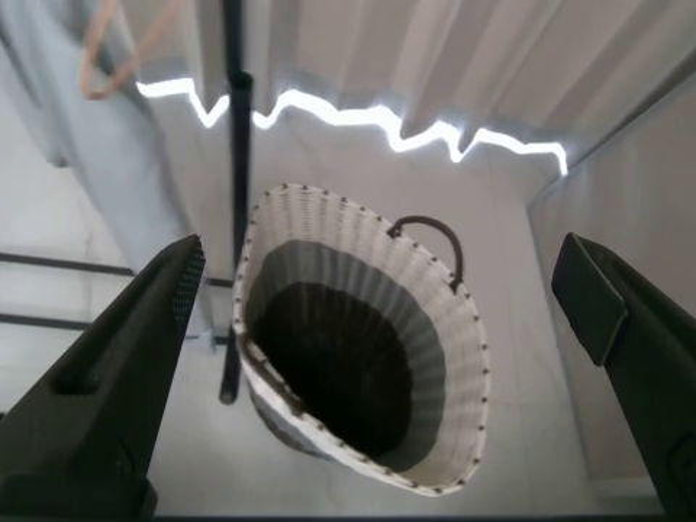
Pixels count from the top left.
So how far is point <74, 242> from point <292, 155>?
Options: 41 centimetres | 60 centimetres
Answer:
60 centimetres
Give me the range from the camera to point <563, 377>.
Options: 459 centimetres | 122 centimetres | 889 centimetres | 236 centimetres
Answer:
122 centimetres
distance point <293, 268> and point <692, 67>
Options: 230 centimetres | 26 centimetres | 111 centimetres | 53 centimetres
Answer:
111 centimetres
